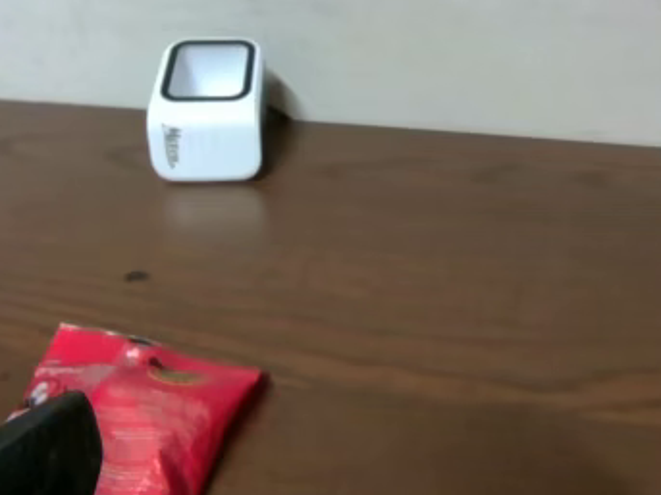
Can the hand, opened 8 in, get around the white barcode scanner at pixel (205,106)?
Yes

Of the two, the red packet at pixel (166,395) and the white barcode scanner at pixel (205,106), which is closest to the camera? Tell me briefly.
The red packet is closer.

